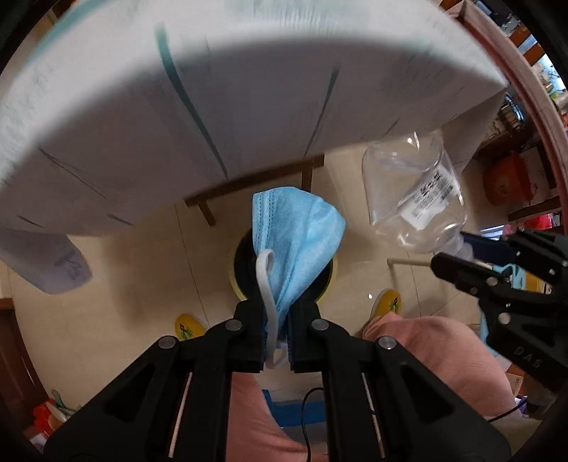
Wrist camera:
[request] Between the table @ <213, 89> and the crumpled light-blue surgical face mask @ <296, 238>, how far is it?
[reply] The distance is about 0.097 meters.
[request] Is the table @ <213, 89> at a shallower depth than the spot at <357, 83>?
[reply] Yes.
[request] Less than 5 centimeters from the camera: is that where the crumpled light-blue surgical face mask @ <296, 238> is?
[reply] No.
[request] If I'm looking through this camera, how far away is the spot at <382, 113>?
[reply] 0.170 meters from the camera.
